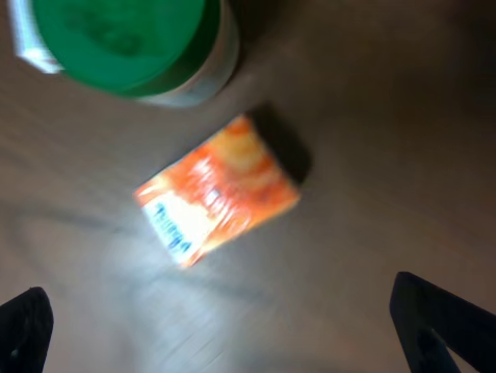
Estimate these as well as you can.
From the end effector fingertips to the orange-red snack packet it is 82 mm.
